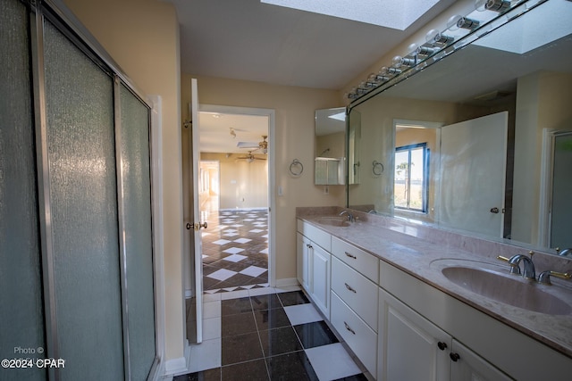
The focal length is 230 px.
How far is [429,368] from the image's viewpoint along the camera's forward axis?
3.20 feet

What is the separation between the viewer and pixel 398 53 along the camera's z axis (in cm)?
188

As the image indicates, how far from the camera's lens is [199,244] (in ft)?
5.93

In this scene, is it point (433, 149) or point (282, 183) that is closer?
point (433, 149)

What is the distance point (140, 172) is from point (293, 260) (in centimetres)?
199

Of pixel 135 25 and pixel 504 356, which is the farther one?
pixel 135 25

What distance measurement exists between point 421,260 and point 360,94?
1767mm

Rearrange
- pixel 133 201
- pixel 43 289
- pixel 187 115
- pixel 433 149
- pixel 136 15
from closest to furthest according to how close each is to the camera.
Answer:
1. pixel 43 289
2. pixel 133 201
3. pixel 136 15
4. pixel 433 149
5. pixel 187 115

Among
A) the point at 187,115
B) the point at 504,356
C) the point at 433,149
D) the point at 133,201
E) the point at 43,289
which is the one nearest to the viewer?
the point at 43,289

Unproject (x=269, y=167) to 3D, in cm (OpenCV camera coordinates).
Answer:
(-20, -27, 266)

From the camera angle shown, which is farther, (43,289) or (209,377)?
(209,377)

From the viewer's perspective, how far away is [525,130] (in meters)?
1.14

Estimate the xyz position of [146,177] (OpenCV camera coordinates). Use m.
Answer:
(-0.86, -0.08, 1.38)

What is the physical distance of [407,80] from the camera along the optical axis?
6.02 feet

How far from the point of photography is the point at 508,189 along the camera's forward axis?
1.22 metres

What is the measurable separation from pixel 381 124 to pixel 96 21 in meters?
2.29

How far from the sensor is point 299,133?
8.90 feet

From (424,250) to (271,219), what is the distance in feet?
5.43

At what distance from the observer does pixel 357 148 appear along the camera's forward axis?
2592 millimetres

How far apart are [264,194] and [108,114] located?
8.72 metres

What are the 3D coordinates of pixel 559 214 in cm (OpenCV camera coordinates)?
(124, 11, 102)

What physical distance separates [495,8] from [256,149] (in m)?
6.59

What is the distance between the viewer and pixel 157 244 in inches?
58.9
